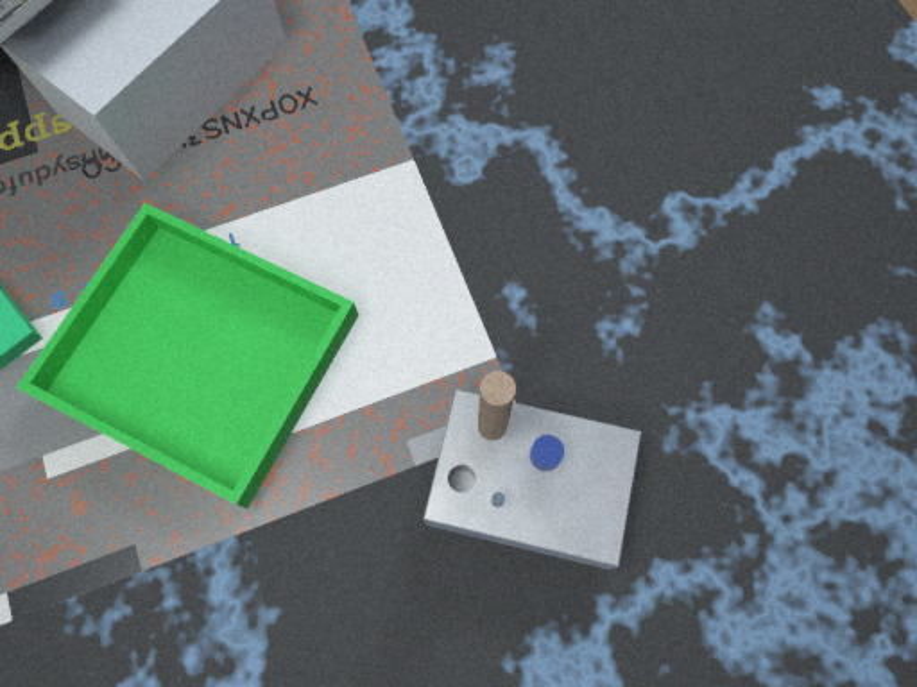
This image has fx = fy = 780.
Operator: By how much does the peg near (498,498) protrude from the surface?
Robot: 0.007 m.
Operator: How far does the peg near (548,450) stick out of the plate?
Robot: 0.011 m.
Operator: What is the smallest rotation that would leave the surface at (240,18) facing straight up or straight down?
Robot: 90 deg.
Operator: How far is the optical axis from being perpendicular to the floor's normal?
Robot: 72 deg.
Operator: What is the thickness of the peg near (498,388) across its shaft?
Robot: 0.012 m.
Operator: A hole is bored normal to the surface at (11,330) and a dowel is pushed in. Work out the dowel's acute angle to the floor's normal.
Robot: 0 deg.
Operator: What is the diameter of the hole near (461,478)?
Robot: 0.011 m.
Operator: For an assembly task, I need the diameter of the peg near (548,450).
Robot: 0.013 m.
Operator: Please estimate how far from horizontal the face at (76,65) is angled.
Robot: 0 deg.
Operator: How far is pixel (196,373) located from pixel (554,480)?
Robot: 0.162 m.
